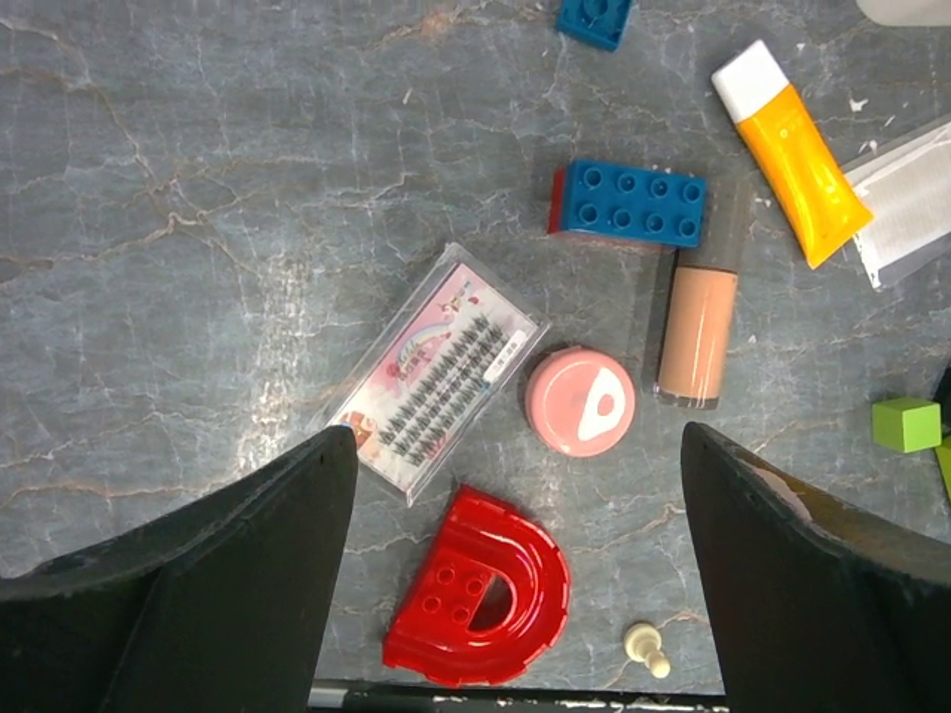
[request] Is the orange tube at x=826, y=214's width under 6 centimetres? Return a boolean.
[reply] True
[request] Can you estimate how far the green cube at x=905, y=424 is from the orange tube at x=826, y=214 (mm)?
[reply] 125 millimetres.
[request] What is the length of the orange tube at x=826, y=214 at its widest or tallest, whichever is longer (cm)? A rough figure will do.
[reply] 11 centimetres.
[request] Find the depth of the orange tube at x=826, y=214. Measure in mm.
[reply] 340 millimetres.
